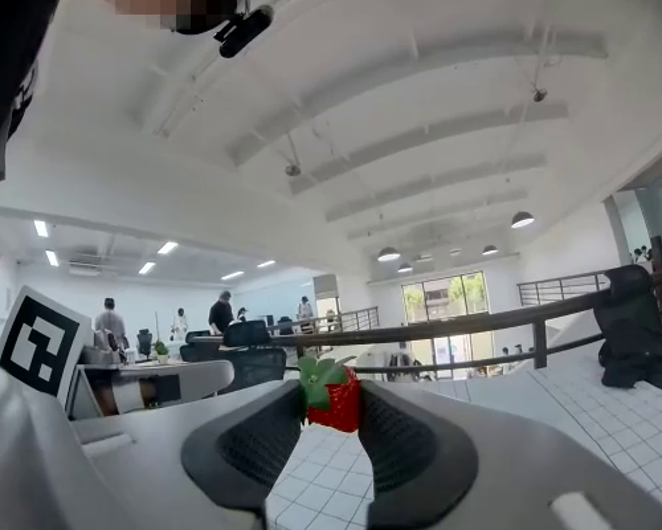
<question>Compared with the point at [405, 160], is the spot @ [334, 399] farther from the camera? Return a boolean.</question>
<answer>false</answer>
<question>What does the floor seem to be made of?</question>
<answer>The floor seems to be made of pale square tiles.</answer>
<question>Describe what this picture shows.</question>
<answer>A gripper with dark fingers holds a red object with green leaves in a bright white office, with railings, desks, chairs and several people in the background.</answer>
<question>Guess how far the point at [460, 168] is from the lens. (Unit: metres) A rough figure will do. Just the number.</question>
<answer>3.8</answer>
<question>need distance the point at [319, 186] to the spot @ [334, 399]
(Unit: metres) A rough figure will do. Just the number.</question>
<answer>4.4</answer>
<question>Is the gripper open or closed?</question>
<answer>Closed on an object</answer>
